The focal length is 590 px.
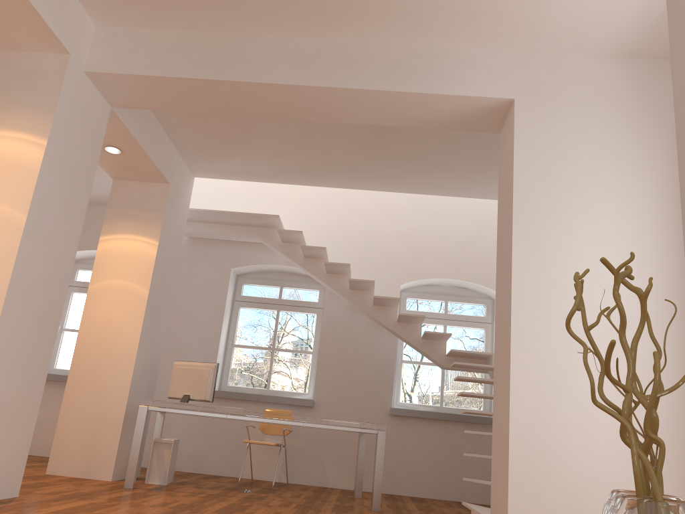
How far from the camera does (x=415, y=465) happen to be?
7.21 meters

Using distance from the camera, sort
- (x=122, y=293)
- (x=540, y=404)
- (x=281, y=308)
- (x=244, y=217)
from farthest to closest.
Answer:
(x=281, y=308)
(x=244, y=217)
(x=122, y=293)
(x=540, y=404)

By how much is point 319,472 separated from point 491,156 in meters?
4.24

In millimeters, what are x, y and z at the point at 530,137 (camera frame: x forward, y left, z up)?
(4093, -1295, 824)

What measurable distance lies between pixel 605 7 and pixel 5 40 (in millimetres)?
4042

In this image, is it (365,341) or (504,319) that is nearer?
(504,319)

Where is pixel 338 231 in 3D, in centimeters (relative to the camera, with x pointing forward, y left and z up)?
(813, 6, 34)

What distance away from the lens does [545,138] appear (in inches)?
161

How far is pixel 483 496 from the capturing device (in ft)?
23.2

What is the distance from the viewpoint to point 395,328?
7.04 m

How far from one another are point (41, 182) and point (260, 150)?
2639 mm

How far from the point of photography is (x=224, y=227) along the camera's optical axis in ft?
24.6

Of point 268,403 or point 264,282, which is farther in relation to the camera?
point 264,282

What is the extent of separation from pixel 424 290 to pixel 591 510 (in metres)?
4.93

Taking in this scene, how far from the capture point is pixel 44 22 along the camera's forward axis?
12.7ft

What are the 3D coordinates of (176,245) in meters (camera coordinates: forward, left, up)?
(6.70, 1.87, 0.12)

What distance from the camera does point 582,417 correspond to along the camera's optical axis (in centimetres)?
354

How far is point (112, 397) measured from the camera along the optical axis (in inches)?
224

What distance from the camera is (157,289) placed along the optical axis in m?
6.22

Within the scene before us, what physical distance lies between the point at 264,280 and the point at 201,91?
4157 mm

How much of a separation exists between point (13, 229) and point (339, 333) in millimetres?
4576

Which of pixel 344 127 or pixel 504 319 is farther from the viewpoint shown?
pixel 344 127

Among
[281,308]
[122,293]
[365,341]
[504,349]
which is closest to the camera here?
[504,349]
